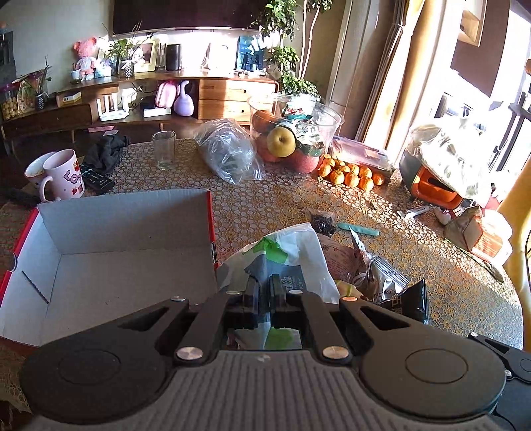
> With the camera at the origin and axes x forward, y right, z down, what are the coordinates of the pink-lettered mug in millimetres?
(354, -389, -101)
